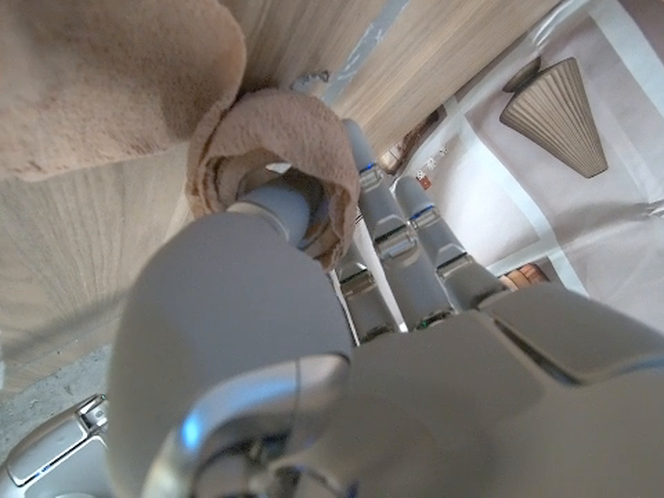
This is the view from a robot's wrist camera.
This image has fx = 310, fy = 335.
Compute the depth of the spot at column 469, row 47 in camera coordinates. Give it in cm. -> 26.5 centimeters from the camera.
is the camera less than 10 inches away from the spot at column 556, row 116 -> no
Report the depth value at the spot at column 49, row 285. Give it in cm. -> The depth is 20.2 centimeters.
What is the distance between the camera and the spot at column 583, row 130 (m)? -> I'd say 0.321 meters.
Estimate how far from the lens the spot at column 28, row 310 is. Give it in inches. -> Approximately 8.7 inches.
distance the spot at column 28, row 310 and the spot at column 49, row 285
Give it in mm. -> It's about 42 millimeters.
